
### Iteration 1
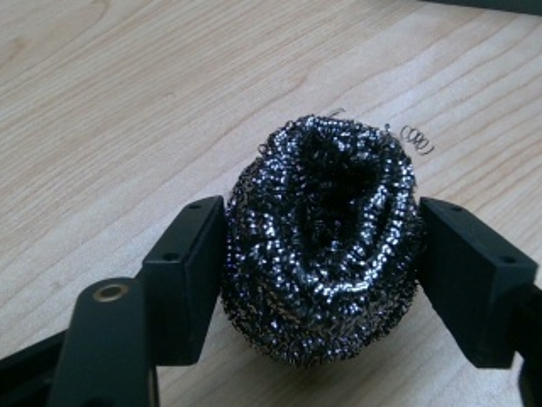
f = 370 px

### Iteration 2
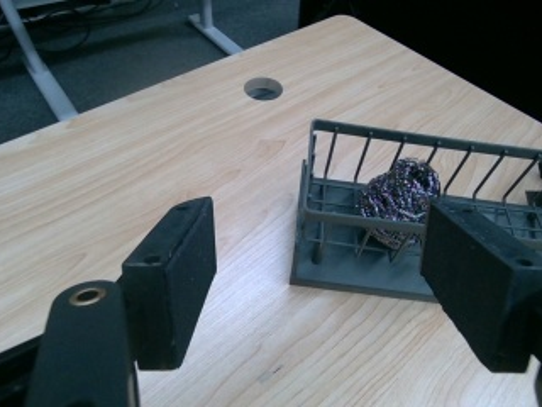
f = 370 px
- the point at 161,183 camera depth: 37 cm
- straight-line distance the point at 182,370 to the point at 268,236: 13 cm
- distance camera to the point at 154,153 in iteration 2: 39 cm
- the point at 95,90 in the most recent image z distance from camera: 144 cm
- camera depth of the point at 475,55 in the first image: 15 cm
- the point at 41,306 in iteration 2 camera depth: 29 cm
